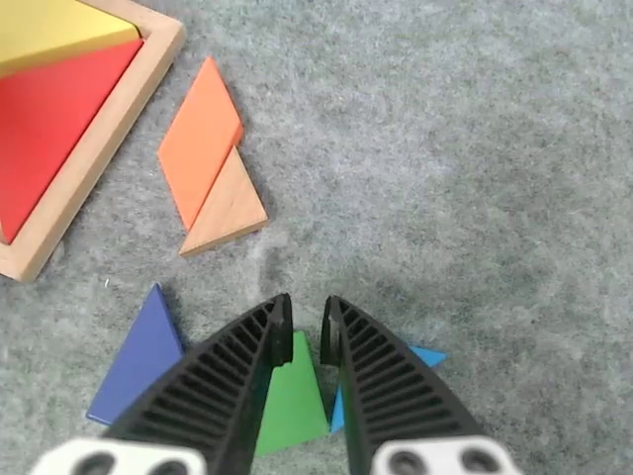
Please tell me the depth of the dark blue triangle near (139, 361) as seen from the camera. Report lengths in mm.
roughly 158mm

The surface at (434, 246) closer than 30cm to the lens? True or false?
true

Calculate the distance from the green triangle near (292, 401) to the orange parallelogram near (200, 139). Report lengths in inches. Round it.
roughly 4in

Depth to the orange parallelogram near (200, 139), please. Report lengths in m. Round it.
roughly 0.18m

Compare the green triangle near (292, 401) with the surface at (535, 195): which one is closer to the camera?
the green triangle near (292, 401)

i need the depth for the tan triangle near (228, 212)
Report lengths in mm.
roughly 176mm

